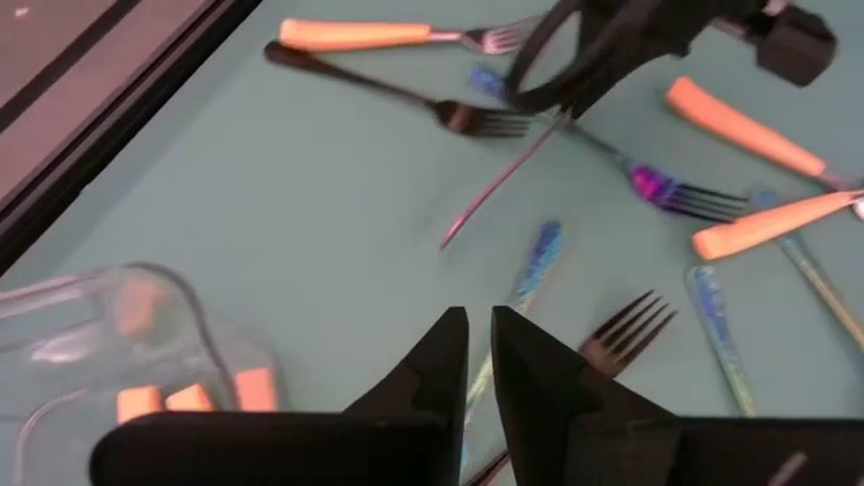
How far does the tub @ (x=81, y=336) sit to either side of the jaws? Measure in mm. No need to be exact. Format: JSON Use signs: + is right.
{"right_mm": -226}
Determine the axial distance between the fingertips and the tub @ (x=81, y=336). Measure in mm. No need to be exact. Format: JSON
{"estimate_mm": 131}
